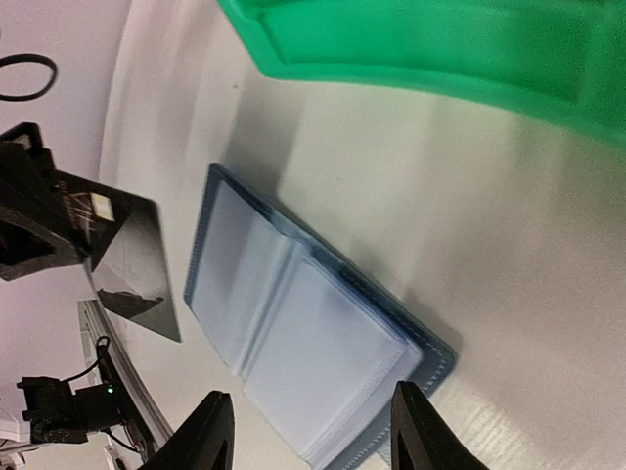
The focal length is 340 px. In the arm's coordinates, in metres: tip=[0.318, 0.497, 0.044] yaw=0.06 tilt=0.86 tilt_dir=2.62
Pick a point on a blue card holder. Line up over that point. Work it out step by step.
Blue card holder: at (320, 343)
Spot straight below the gripper: (367, 371)
Offset right in the picture ≈ -0.024 m
Offset up in the picture ≈ 0.006 m
Picture right, in the arm's axes = (cos(yaw), sin(yaw)) = (cos(0.06), sin(0.06)) = (0.998, 0.060)
Picture up, in the arm's axes = (-sin(yaw), cos(yaw)) = (-0.060, 0.998)
Move = offset right × picture right + offset up × picture up = -0.024 × (0.998, 0.060) + 0.006 × (-0.060, 0.998) = (-0.024, 0.005) m
Goal = tip + move = (0.318, 0.497) + (-0.024, 0.005) = (0.294, 0.502) m
Distance to move = √((-0.024)² + 0.005²) = 0.025 m
Already lined up (within 0.02 m)? 0.025 ≥ 0.02, so no
